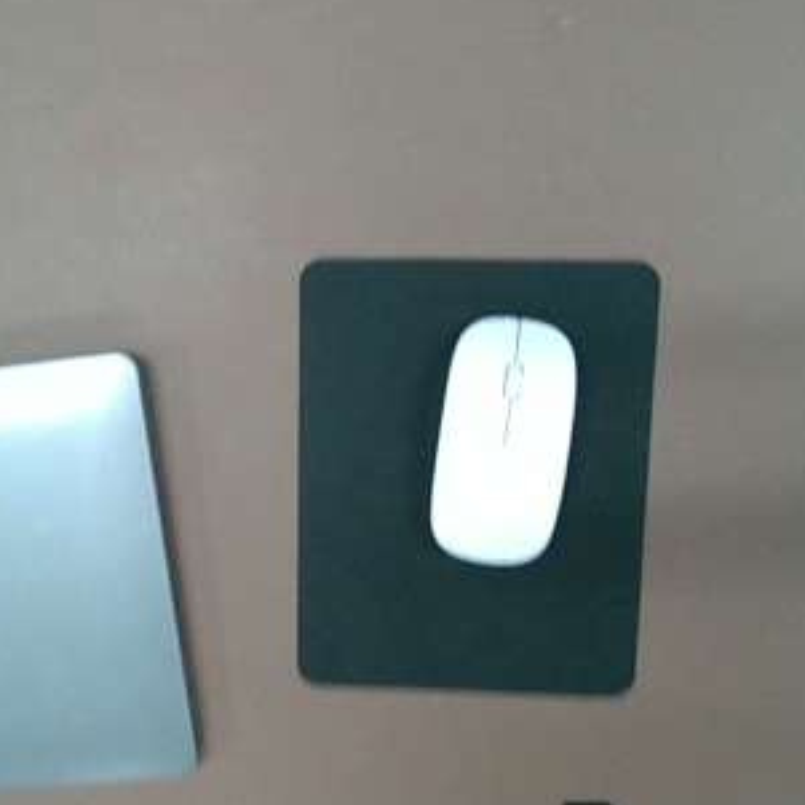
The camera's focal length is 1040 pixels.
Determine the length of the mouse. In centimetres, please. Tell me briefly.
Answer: The estimated length of the mouse is 11.5 centimetres.
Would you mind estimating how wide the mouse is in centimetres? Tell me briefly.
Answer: Width-wise, the mouse comes in at 5.9 centimetres.
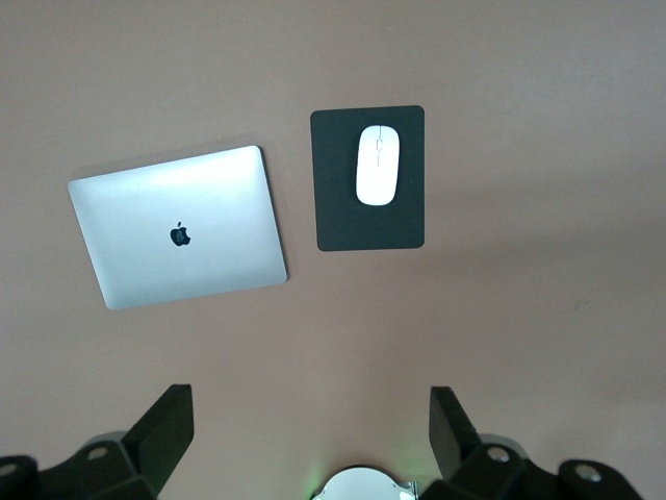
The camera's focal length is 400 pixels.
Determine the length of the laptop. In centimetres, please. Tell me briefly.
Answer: The estimated length of the laptop is 30.4 centimetres.
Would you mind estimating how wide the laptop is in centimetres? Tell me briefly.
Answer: Width-wise, the laptop comes in at 21.3 centimetres.
